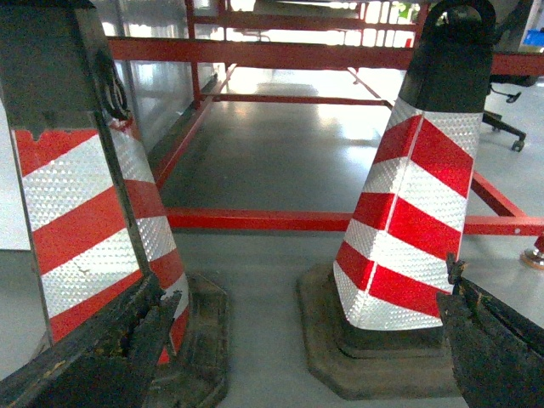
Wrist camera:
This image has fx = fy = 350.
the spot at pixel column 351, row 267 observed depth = 68.2 cm
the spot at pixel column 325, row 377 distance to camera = 65.6 cm
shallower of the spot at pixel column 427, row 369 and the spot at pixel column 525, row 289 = The spot at pixel column 427, row 369
